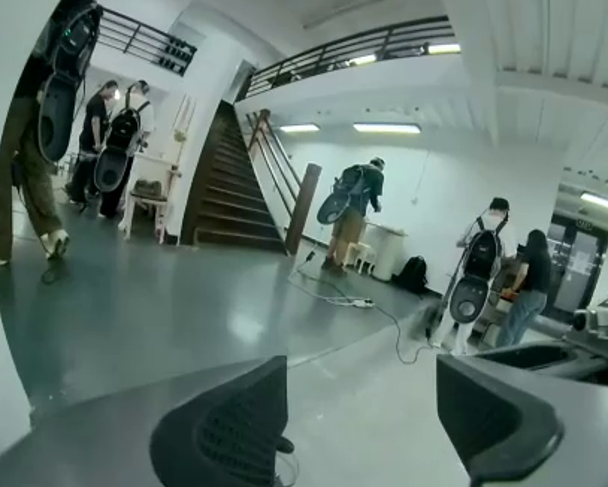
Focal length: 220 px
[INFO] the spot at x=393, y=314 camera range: 6.0 ft
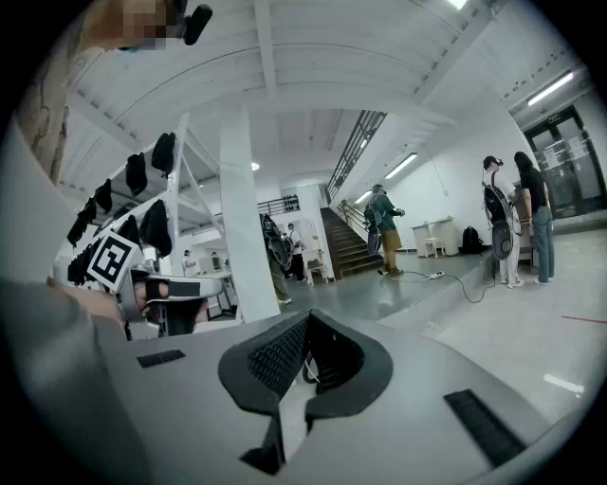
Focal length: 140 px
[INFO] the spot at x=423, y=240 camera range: 8.9 ft
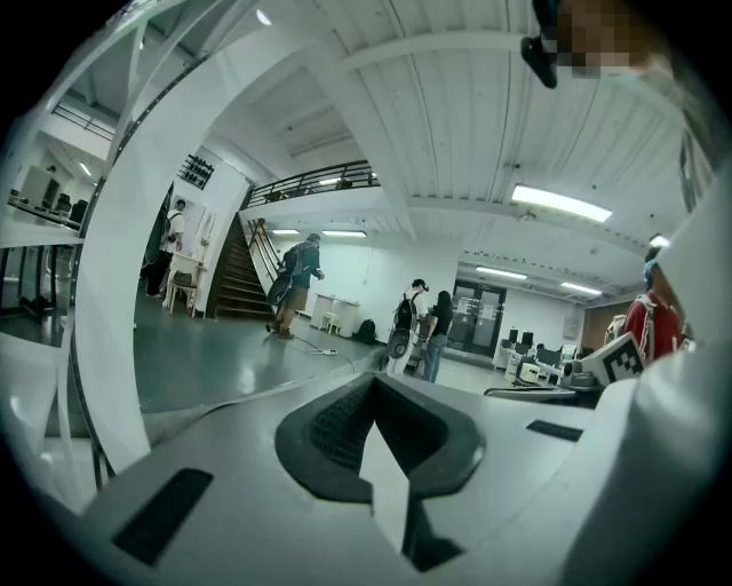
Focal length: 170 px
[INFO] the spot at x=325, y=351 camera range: 7.2 ft
